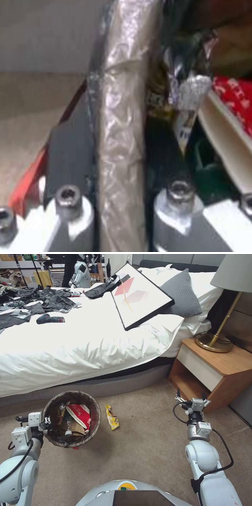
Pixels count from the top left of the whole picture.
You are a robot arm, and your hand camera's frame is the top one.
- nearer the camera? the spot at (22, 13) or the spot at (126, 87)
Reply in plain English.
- It's the spot at (126, 87).
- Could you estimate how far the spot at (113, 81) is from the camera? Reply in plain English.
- 10.8cm, roughly.
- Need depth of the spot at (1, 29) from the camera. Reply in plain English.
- I'd say 49.6cm.
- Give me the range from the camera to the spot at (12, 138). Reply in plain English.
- Roughly 52.0cm.
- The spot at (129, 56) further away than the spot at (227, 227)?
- yes
